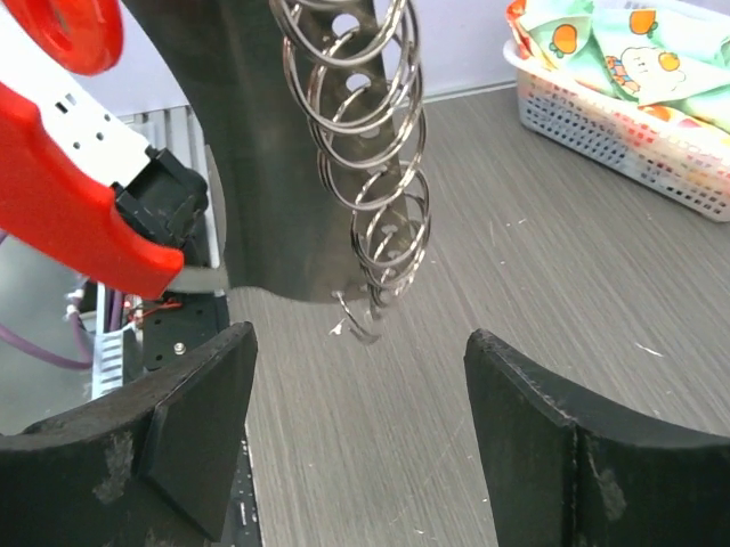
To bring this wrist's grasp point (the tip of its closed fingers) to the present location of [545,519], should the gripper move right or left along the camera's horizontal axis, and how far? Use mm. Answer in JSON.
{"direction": "right", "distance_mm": 33}

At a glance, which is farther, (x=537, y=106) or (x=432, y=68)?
(x=432, y=68)

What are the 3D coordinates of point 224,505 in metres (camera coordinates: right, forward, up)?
(-0.034, 0.119, -0.056)

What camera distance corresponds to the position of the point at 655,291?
1.621ft

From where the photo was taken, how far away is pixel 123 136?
0.379 metres

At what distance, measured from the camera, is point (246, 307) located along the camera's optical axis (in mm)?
494

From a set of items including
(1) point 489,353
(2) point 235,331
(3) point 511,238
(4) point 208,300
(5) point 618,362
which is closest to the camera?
(1) point 489,353

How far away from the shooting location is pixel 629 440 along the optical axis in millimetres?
63

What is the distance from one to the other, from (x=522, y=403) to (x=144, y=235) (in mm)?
357

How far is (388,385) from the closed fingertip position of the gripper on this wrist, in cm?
30.2

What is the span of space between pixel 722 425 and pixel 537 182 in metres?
0.315

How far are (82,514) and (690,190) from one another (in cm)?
62.8

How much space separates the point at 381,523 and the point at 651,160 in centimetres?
47.0

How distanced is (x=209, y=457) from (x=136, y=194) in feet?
1.084

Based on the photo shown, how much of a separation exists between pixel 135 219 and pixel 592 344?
41.2 centimetres

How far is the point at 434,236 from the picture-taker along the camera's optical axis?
1.788ft

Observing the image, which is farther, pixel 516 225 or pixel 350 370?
pixel 516 225

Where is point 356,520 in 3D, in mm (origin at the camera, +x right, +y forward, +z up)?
(-7, 374, -189)

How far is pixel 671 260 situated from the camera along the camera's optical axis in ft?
1.699

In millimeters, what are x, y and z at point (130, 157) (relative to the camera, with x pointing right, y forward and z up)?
(-181, 382, 90)

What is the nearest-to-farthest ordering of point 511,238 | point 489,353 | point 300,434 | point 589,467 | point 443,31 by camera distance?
point 589,467 → point 489,353 → point 300,434 → point 511,238 → point 443,31

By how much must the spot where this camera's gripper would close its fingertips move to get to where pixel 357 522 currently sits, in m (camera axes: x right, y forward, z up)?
(-0.004, 0.224, -0.171)

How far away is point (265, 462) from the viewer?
0.403 meters

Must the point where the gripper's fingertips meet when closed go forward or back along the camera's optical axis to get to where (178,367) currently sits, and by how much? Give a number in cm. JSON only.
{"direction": "back", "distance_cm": 3.9}

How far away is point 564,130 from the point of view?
1.979 feet

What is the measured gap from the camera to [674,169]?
528 millimetres

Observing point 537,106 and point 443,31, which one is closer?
point 537,106
